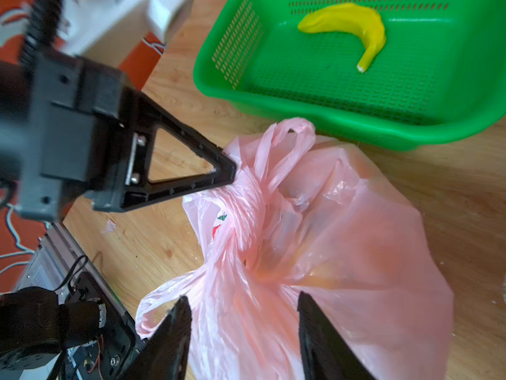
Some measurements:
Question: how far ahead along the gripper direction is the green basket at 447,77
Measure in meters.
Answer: 0.237 meters.

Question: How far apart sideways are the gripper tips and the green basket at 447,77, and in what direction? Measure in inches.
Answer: About 10.4 inches to the right, I think.

